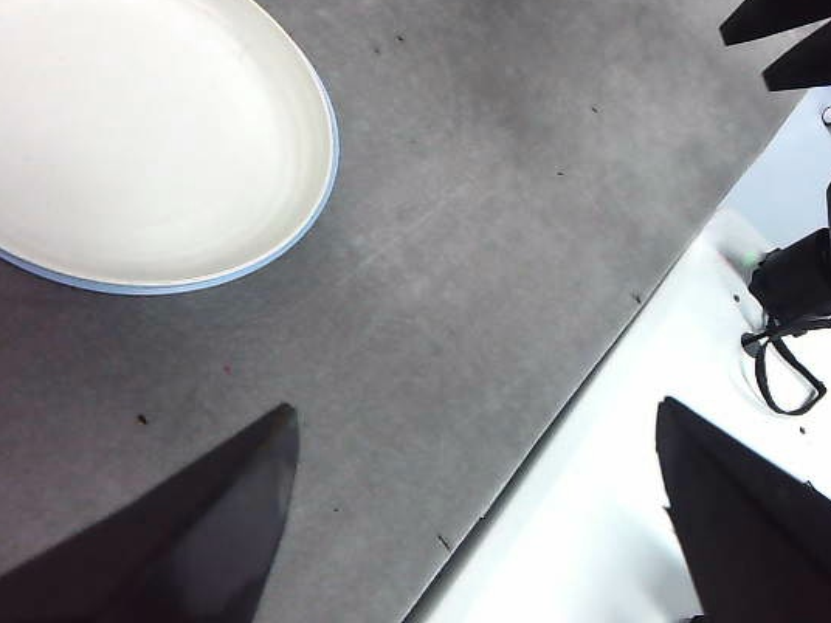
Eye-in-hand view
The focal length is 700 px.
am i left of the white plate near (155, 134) no
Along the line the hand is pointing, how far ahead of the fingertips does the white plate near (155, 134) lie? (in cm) 25.5 cm ahead.
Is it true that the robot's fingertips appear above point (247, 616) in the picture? Yes.
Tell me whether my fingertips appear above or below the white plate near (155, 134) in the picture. In the picture, the fingertips are below the white plate near (155, 134).
